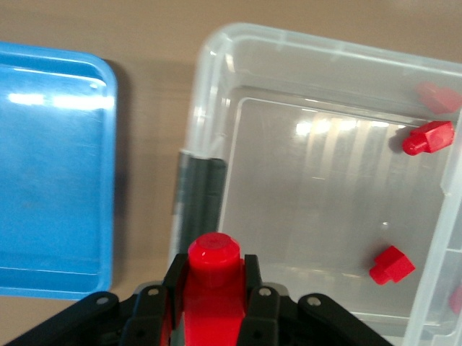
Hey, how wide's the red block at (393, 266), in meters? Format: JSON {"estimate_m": 0.056}
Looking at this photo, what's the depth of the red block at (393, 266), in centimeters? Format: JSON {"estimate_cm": 40.3}
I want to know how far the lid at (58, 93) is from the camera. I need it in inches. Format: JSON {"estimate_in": 14.2}
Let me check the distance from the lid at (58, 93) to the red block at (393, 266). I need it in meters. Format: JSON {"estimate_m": 0.519}
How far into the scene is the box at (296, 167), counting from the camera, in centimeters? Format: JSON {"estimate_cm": 39.5}
